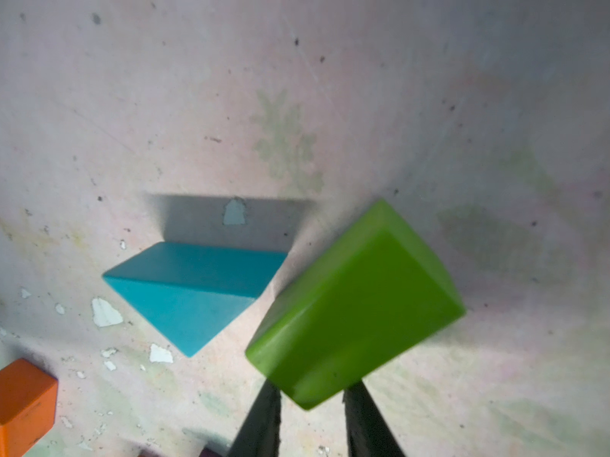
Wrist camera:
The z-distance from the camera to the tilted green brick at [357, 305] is 6.7cm.
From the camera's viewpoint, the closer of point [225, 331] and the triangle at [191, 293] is the triangle at [191, 293].
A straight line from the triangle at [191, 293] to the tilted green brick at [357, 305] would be 5.0cm long.
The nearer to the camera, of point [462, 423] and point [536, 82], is point [536, 82].
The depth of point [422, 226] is 8.7cm.
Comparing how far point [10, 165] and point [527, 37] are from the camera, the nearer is point [527, 37].
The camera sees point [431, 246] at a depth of 8.8cm.
